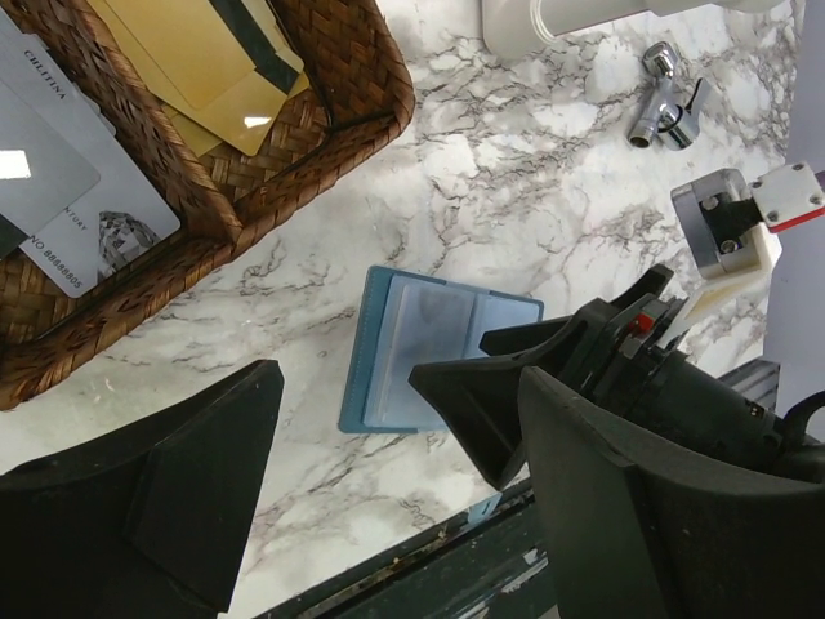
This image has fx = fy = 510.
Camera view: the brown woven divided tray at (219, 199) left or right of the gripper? My answer: left.
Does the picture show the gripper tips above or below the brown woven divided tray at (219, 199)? In the picture, the gripper tips are below the brown woven divided tray at (219, 199).
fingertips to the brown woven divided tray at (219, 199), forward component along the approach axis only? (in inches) About 2.3 in along the axis.
